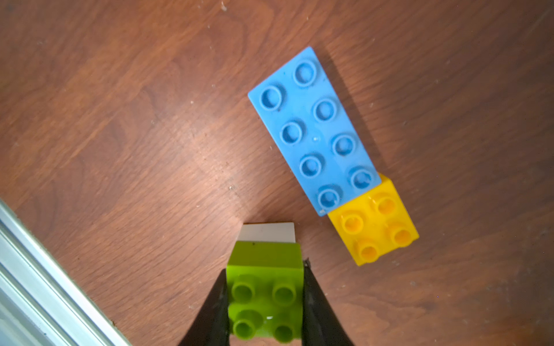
Input: I'm trying to tell which is farther from the camera, the spot at pixel (223, 220) or the yellow brick at (373, 225).
Output: the spot at pixel (223, 220)
Input: I want to know how far the white brick at (267, 231) is from the camera. [cm]
Output: 10.5 centimetres
Input: Camera-to-lime-green brick at (263, 288) range in cm?
Output: 7.9 centimetres
Input: Which is nearer to the camera, would you say: the spot at pixel (457, 67) or the spot at pixel (102, 184)?
Output: the spot at pixel (457, 67)
Input: What's the spatial distance between the yellow brick at (373, 225) and the sky-blue long brick at (315, 128) in cm?
Output: 5.0 centimetres
Input: What's the distance to the sky-blue long brick at (315, 128) from the camera position in cm?
Output: 8.2 centimetres
Input: I'd like to know the distance between the white brick at (267, 231) and the lime-green brick at (263, 288). [cm]
Output: 3.0 centimetres
